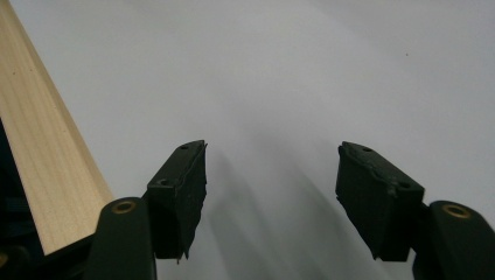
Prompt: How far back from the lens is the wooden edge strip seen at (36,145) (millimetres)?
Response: 153 millimetres.

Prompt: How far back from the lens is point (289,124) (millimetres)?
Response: 141 millimetres.

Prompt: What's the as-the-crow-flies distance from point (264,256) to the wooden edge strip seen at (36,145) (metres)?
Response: 0.150 metres.

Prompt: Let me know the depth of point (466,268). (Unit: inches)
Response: 1.9 inches.

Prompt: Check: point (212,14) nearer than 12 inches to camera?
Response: Yes.

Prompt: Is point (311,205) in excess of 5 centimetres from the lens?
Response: Yes.

